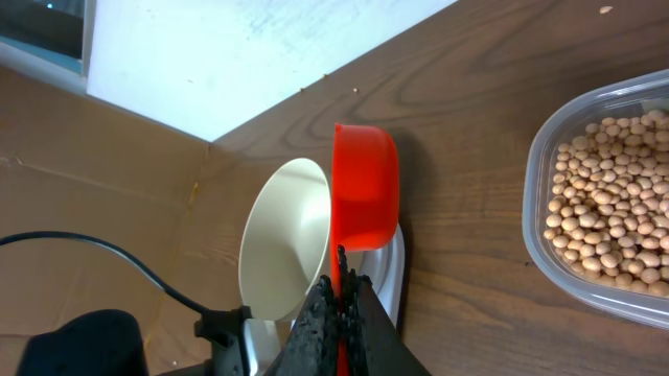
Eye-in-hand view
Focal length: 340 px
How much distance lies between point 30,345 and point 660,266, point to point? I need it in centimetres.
Best guess: 36.4cm.

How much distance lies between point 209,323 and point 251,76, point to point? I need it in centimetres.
Best guess: 51.4cm.

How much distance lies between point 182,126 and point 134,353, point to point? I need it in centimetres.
Best guess: 88.5cm.

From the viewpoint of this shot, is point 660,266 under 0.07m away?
No

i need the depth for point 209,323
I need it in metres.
Approximately 0.252m.

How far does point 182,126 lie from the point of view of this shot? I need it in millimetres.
It's about 1005mm away.

